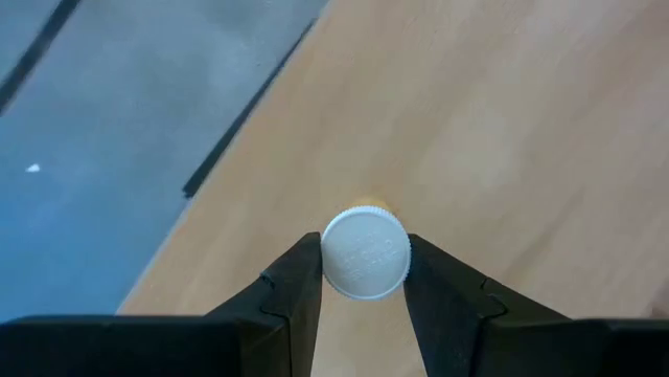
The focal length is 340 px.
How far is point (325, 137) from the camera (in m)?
0.163
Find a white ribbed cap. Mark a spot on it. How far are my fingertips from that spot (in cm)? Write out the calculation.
Where the fingertips would meet: at (368, 250), depth ≈ 11.0 cm
White ribbed cap: at (365, 252), depth ≈ 9.6 cm
Ahead = object depth − fingertip depth = 9.6 − 11.0 = -1.4 cm
Right of the fingertips ≈ -0.2 cm
Down from the fingertips ≈ -0.2 cm
Total distance = √(ahead² + right² + down²) = √((-1.4)² + (-0.2)² + (-0.2)²) = 1.4 cm
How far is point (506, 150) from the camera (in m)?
0.155
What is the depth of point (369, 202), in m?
0.159
